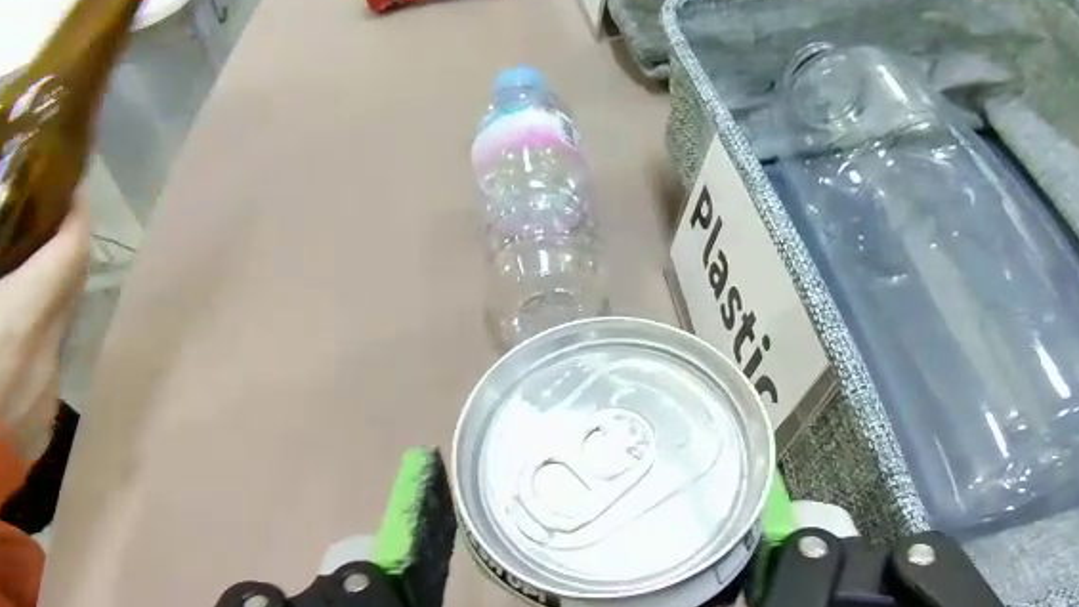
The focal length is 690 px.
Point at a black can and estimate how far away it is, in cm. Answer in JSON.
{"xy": [610, 470], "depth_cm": 11.0}
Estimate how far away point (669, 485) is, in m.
0.108
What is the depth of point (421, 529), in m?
0.117
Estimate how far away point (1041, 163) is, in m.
0.299
